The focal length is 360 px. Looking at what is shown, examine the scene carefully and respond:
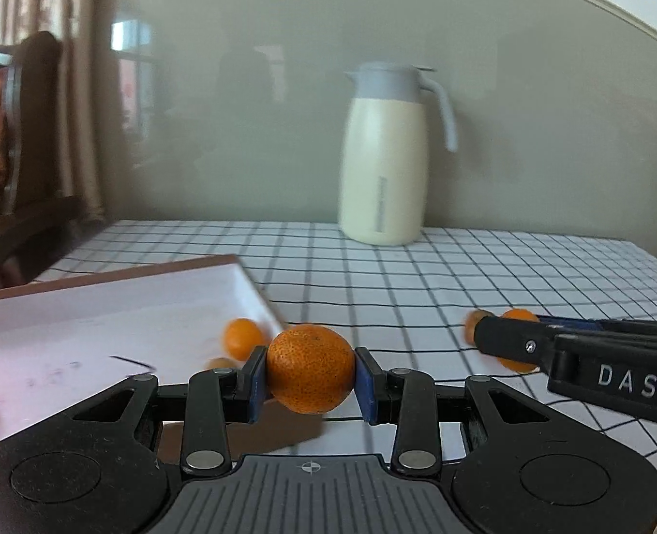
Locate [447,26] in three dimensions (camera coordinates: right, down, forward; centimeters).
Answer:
(22.0, -43.2, 52.1)

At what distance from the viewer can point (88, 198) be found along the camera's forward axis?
0.591 metres

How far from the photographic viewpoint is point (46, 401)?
20.0 centimetres

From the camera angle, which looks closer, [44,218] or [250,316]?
[250,316]

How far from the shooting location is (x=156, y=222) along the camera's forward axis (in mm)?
610

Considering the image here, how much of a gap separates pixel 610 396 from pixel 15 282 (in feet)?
2.280

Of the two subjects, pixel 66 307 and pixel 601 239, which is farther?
pixel 601 239

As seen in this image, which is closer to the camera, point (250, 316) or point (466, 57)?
point (250, 316)

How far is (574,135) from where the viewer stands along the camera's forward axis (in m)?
0.588

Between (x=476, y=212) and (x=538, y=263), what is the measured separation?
0.605 feet

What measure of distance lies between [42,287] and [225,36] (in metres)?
0.508

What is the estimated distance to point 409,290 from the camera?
1.345ft

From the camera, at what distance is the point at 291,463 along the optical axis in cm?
6.0

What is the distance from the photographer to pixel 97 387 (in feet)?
0.746

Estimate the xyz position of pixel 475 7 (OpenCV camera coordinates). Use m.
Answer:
(0.279, -0.480, 0.502)

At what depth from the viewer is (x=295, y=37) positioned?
534 millimetres

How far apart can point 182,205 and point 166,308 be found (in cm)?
36.4

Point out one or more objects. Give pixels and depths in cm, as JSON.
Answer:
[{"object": "white box", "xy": [70, 317], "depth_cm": 29.7}, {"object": "cream thermos jug", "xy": [384, 157], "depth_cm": 48.5}, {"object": "checked tablecloth", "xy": [481, 273], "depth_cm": 46.3}]
